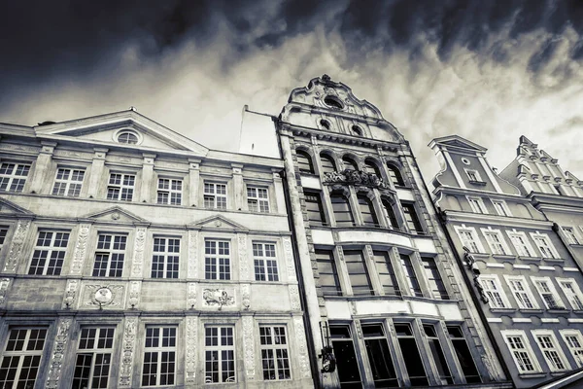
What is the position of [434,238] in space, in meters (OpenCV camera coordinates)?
(8.48, 2.61, 22.50)

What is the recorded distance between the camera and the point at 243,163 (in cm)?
2103

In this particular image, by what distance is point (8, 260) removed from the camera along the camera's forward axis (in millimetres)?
14273

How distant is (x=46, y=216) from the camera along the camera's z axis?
15.9m

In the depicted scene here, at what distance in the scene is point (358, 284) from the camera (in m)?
19.3

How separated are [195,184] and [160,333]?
7575 mm

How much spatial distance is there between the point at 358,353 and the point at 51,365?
11.8 metres

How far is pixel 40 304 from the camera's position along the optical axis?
45.0ft

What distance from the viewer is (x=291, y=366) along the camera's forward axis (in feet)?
50.1

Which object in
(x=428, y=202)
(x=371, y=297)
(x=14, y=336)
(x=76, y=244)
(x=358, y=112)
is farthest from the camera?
(x=358, y=112)

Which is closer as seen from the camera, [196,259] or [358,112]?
[196,259]

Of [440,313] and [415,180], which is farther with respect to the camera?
[415,180]

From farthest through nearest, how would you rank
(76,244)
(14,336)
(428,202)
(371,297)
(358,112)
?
(358,112) > (428,202) > (371,297) > (76,244) > (14,336)

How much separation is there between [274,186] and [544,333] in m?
16.6

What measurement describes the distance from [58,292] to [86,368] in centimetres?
301

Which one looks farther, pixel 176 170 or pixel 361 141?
pixel 361 141

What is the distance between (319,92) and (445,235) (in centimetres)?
1356

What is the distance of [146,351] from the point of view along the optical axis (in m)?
14.0

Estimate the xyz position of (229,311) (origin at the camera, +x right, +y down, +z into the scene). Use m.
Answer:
(-2.55, 4.83, 15.70)

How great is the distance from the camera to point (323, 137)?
2517 cm

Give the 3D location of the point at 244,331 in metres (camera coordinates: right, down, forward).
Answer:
(-1.91, 5.53, 15.42)

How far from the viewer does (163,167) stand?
1942cm

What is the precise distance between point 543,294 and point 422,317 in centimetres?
921
